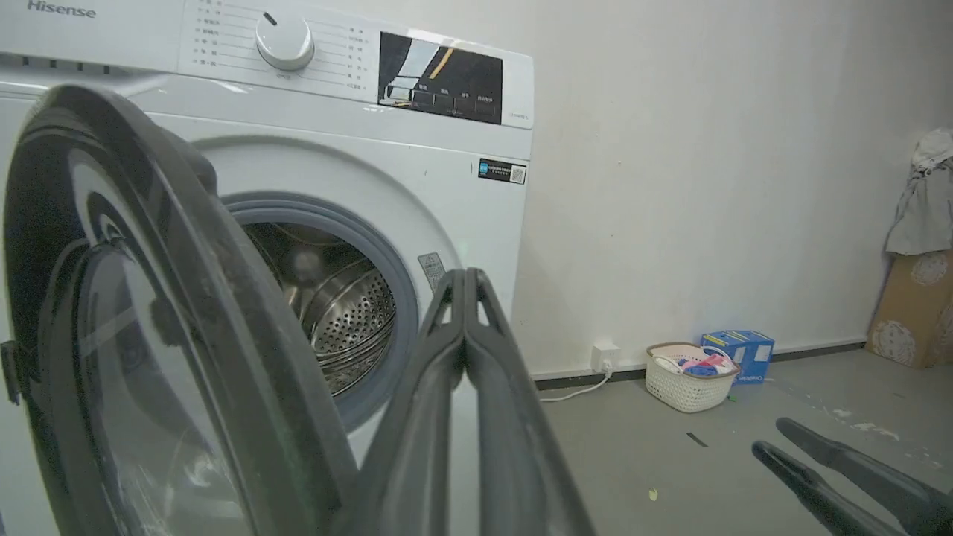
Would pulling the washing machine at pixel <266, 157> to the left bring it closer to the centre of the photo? No
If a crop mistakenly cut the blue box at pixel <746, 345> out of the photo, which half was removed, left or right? Right
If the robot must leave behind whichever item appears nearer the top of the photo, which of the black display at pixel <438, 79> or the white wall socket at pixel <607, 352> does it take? The white wall socket
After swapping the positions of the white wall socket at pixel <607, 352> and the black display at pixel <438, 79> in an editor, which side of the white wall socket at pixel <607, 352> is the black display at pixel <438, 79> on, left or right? Right
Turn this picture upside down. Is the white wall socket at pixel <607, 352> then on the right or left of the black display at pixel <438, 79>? Left
